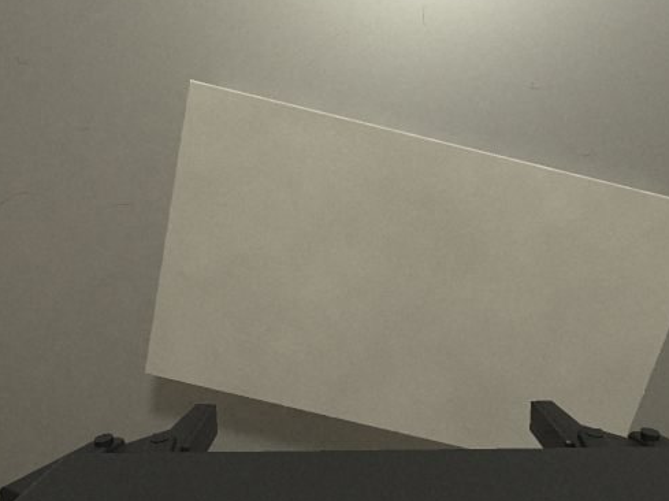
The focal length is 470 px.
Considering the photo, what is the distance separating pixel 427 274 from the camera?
0.208m

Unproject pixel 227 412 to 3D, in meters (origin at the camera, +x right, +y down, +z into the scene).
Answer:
(-0.058, 0.089, 0.255)

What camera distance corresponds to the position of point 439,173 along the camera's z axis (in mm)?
200

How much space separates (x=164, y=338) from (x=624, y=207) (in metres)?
0.216

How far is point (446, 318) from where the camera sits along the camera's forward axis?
211 mm

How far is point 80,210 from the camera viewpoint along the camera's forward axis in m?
0.242

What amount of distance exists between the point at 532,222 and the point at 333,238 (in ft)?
0.289

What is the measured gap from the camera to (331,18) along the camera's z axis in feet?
0.713

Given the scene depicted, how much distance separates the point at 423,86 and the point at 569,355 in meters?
0.142

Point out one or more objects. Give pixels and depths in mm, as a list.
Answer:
- box (409,277): 209 mm

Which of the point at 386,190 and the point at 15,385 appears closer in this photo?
the point at 386,190

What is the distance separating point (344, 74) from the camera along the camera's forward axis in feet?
0.725

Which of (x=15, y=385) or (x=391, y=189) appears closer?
(x=391, y=189)

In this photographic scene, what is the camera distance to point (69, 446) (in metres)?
0.266

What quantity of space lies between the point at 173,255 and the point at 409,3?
0.157 m

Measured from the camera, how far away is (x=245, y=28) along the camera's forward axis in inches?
8.71

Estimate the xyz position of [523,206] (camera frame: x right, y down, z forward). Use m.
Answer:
(0.083, -0.019, 0.199)

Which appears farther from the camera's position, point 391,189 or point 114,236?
point 114,236
